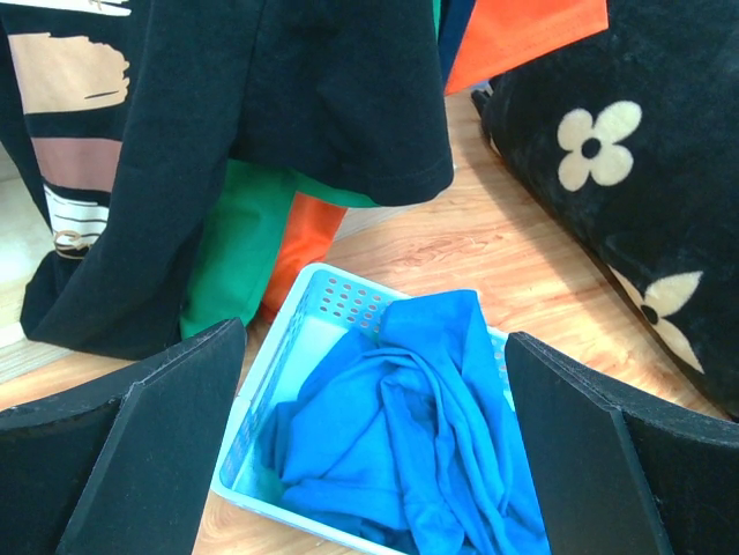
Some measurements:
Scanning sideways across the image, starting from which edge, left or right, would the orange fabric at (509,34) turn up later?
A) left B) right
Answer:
A
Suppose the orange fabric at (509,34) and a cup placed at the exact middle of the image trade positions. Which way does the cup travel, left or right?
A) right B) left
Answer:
A
